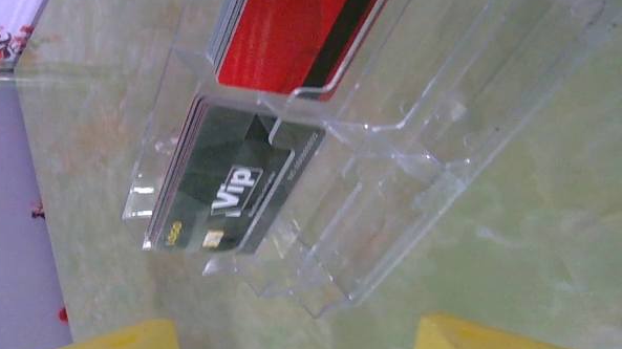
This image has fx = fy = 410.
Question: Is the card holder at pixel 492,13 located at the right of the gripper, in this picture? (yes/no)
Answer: yes

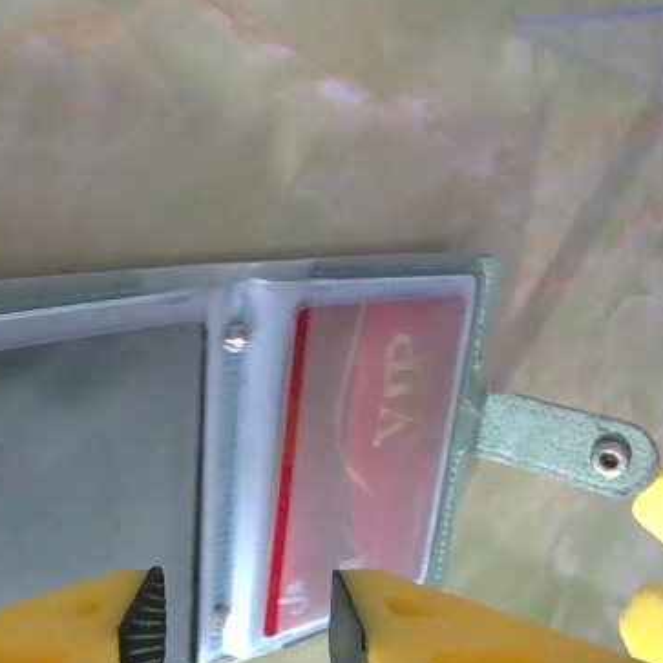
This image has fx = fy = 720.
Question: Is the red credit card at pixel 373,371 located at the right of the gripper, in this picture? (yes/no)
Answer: yes

